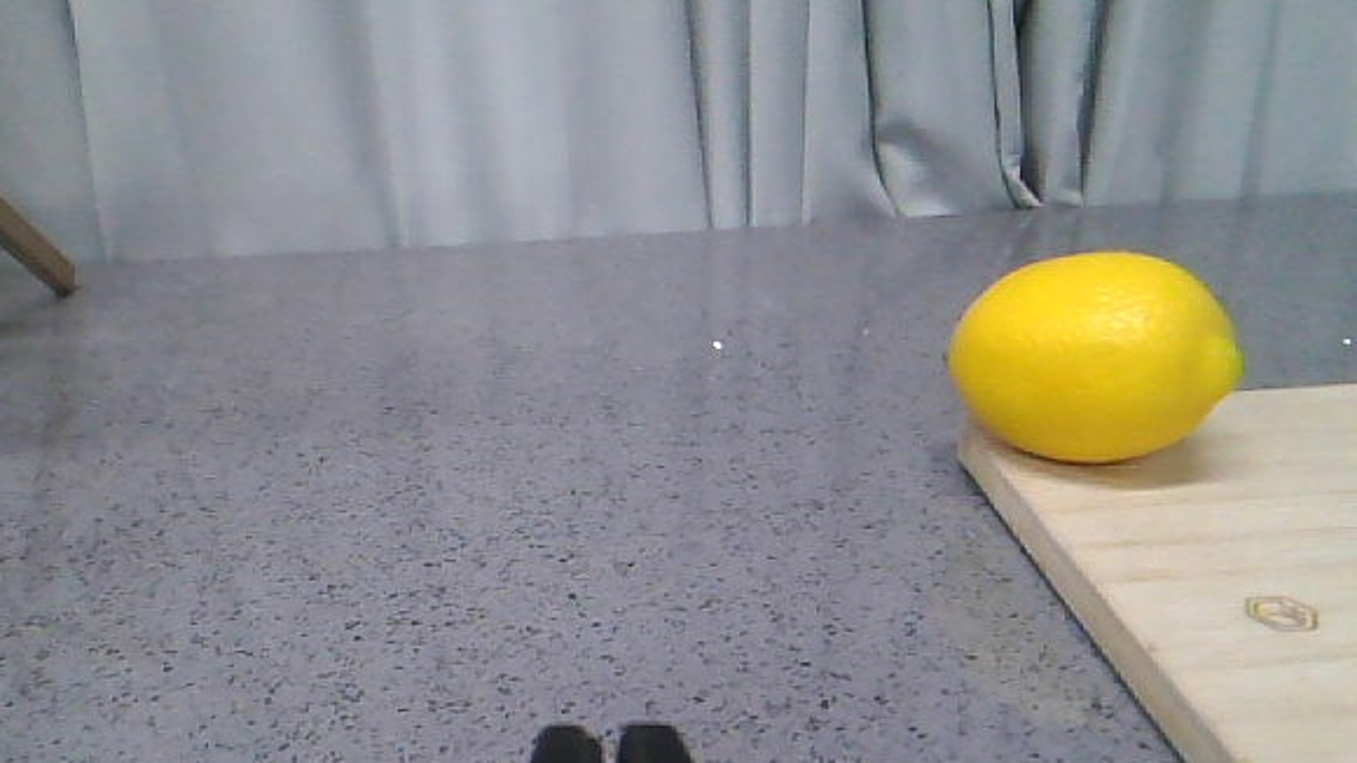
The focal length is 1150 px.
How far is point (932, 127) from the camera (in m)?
0.71
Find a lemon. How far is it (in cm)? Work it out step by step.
Position in the image: (1093, 356)
Endpoints: (1069, 257), (1119, 459)
Apparent span = sqrt((1119 - 1069)**2 + (459 - 257)**2) = 208 px
Real span ~ 6.5 cm
Distance = focal length * real span / apparent span = 1150 * 6.5 / 208 = 35.9 cm
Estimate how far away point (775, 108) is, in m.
0.70
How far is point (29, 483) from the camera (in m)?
0.45
